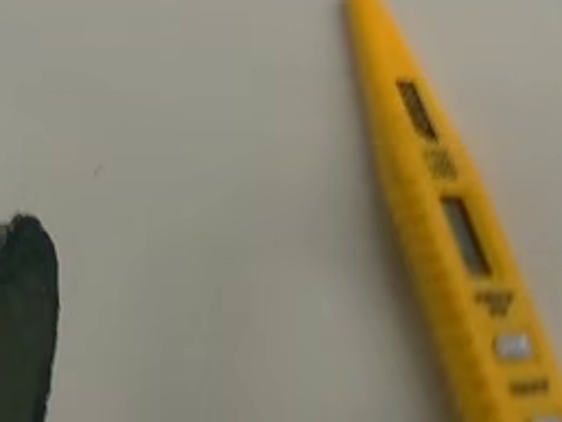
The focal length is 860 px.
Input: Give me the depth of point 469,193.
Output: ~149 mm.
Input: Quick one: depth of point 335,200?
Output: ~161 mm.
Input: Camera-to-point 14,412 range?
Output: ~83 mm.
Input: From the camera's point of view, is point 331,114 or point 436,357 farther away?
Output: Point 331,114.
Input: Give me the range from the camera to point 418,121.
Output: ~161 mm.
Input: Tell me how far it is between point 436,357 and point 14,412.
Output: ~77 mm.
